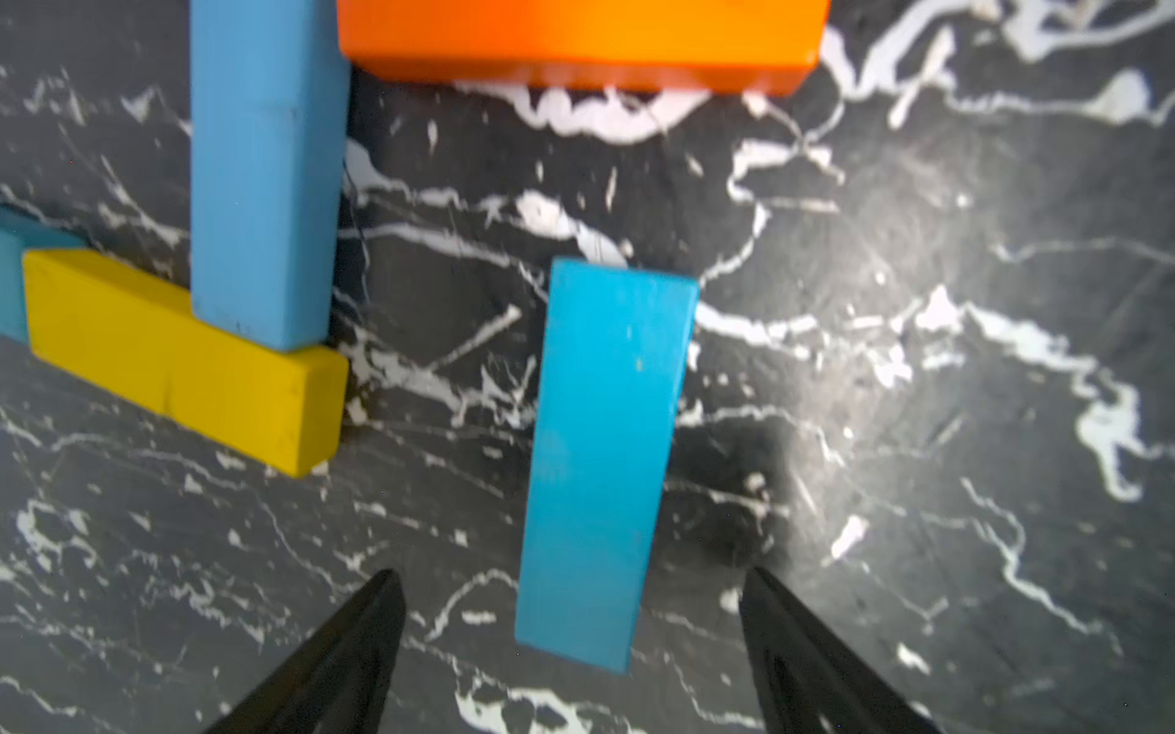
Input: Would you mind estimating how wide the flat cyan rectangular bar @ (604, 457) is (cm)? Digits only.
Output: 2.9
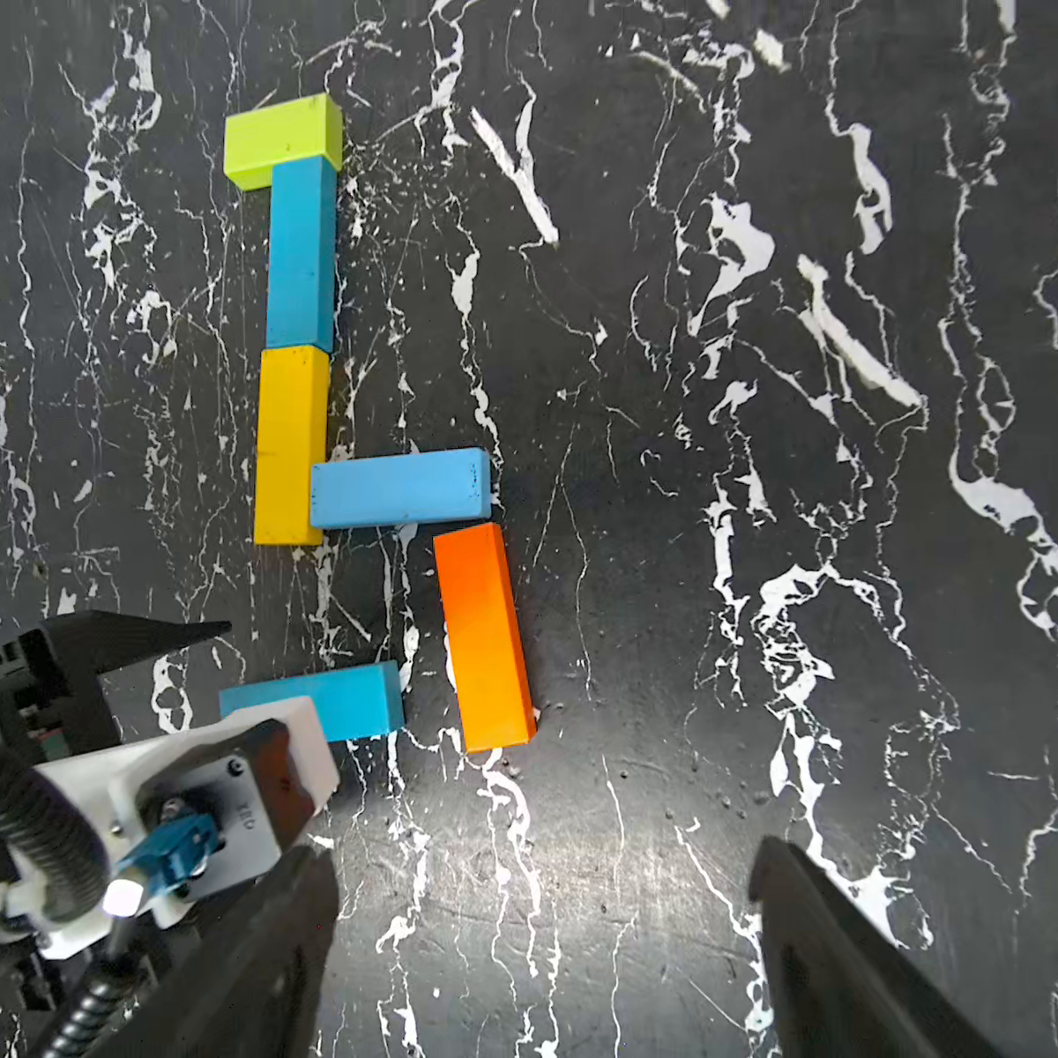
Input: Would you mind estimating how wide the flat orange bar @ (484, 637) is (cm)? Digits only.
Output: 3.2
